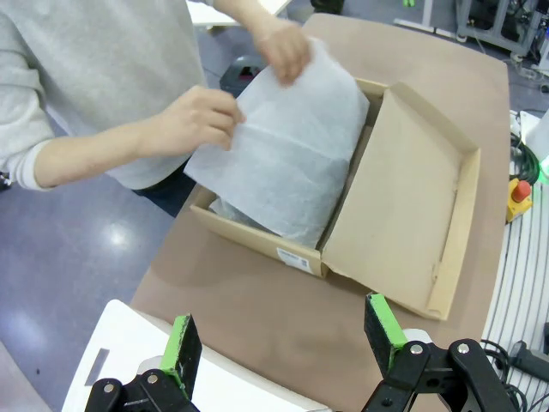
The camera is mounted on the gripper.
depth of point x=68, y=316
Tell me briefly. The distance between the lens and point x=68, y=316 is 161.6 cm.
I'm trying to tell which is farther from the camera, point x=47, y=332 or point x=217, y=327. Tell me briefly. Looking at point x=47, y=332 and point x=217, y=327, the one further back is point x=47, y=332.
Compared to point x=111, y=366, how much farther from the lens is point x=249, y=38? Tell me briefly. From the camera, point x=249, y=38 is more distant than point x=111, y=366 by 173.6 cm.
